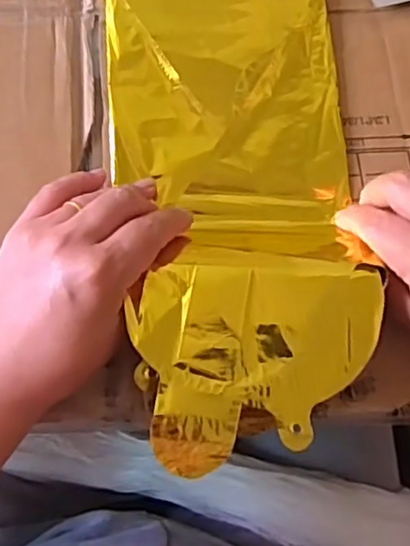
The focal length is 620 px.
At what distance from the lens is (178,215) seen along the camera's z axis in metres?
0.330

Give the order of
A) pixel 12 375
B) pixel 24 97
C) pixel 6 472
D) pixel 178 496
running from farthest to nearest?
pixel 178 496 → pixel 6 472 → pixel 24 97 → pixel 12 375

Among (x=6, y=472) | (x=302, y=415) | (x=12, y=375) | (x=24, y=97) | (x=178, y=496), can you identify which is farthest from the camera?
(x=178, y=496)

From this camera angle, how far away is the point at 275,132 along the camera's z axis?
0.374 meters

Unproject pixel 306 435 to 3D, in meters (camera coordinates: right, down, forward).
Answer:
(0.046, 0.073, 0.317)

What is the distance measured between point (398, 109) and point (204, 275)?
0.178 m

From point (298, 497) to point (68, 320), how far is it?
0.301m

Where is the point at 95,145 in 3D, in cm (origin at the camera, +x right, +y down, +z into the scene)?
(-6.6, -7.7, 36.3)

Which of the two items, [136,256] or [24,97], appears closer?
[136,256]

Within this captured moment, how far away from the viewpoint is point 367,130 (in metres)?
0.387

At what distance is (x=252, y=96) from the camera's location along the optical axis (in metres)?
0.375

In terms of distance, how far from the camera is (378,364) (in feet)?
1.203

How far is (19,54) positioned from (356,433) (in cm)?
40.5

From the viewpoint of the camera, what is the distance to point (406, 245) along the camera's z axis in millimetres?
315

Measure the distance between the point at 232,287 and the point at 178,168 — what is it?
0.289 feet

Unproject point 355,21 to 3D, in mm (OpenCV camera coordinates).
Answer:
(101, -167, 398)

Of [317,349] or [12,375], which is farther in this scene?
[317,349]

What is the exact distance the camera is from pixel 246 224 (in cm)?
36.4

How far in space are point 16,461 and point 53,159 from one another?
9.79 inches

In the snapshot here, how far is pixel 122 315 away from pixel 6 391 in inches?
2.49

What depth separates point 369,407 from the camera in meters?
0.365

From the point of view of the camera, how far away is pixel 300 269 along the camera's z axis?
32.3 cm

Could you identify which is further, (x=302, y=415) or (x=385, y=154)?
(x=385, y=154)
